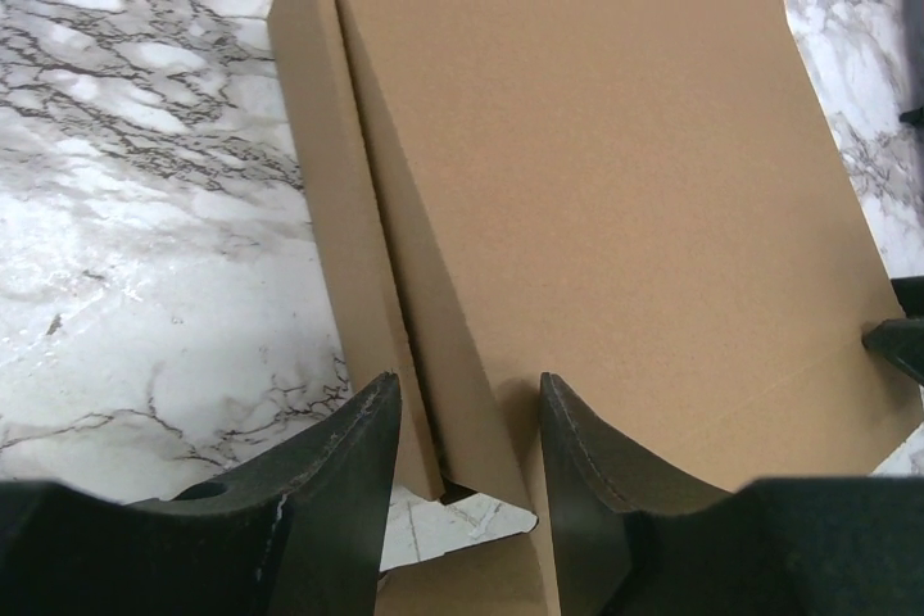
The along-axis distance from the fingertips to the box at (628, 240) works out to 5.7 centimetres.
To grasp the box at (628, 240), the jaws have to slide right.
